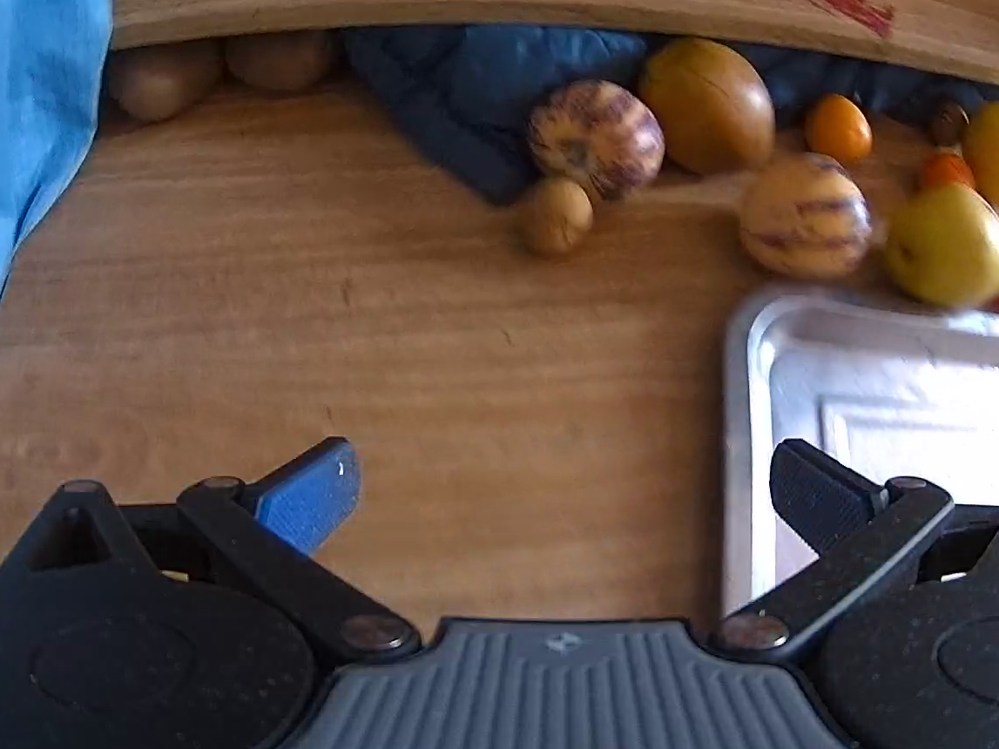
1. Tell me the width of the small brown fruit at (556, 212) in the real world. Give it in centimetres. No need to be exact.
Roughly 3 cm.
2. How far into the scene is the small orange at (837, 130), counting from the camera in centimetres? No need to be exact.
Depth: 29 cm.
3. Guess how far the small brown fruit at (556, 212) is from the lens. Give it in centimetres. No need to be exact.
That's 24 cm.
